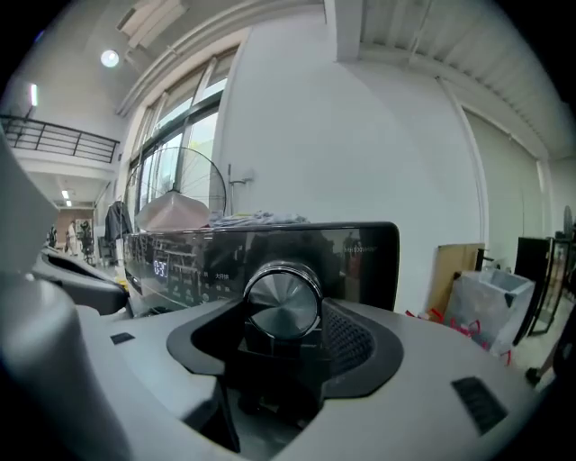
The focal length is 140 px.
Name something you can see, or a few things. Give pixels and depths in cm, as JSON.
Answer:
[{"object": "silver dial", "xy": [283, 302], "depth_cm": 9.2}]

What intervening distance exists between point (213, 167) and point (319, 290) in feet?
3.932

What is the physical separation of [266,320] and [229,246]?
0.073m

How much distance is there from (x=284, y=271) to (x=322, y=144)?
961mm

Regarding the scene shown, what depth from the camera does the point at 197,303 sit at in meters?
0.128

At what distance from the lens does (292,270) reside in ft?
0.308

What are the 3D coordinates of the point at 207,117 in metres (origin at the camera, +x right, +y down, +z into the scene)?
(-1.060, -1.514, 1.356)

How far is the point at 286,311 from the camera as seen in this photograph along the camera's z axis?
9.2 cm

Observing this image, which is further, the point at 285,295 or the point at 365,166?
the point at 365,166

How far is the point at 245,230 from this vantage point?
12.0 cm

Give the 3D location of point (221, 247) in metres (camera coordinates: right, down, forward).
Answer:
(-0.062, 0.016, 0.123)

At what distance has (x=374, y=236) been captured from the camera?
10.1 cm

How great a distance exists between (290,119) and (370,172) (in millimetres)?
679

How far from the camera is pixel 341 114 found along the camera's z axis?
75.7 cm

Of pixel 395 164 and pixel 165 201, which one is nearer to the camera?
pixel 165 201

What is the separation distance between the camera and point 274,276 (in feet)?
0.310

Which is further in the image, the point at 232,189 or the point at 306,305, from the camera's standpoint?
the point at 232,189

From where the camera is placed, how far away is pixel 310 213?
84.8 cm
